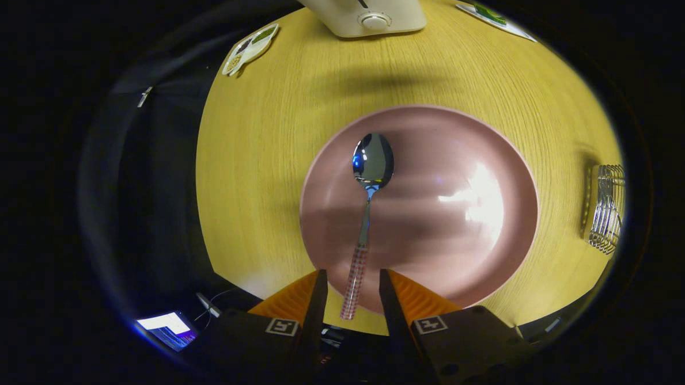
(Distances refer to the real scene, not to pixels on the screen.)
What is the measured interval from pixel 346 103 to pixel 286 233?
18.5 centimetres

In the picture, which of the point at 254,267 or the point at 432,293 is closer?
the point at 432,293

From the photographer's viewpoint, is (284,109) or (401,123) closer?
(401,123)

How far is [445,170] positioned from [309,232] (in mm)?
139

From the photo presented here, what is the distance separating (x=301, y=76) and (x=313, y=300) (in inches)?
10.77

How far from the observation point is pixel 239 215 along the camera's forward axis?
0.265 m

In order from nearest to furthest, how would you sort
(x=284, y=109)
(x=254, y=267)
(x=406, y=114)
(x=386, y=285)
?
1. (x=386, y=285)
2. (x=406, y=114)
3. (x=284, y=109)
4. (x=254, y=267)

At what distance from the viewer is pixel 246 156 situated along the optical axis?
24.8 centimetres

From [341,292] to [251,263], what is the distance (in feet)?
0.608

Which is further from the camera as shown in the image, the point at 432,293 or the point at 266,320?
the point at 432,293

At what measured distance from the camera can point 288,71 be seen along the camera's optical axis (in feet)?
0.687

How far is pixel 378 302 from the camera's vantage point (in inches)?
5.99

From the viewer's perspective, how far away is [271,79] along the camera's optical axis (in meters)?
0.224

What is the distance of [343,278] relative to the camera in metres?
0.173

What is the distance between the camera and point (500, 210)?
0.381 feet

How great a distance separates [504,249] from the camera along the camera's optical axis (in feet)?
0.369

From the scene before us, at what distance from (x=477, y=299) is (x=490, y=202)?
0.102 metres

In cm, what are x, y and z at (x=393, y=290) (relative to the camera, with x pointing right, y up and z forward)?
(3.2, -7.2, 10.3)

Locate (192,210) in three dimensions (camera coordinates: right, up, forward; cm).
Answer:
(-73.0, -8.6, 69.7)

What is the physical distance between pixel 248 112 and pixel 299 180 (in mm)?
170

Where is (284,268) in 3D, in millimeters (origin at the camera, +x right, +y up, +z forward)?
(-82, -120, 234)

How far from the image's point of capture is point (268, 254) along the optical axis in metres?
0.245

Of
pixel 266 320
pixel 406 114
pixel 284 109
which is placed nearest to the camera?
pixel 266 320
